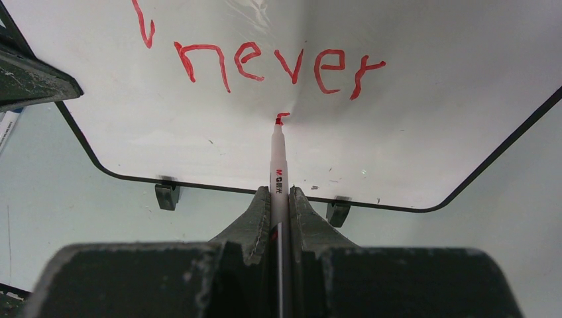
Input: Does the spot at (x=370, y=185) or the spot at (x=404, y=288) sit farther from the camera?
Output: the spot at (x=370, y=185)
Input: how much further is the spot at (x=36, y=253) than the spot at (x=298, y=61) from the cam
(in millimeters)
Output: 111 millimetres
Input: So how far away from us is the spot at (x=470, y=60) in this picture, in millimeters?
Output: 149 millimetres
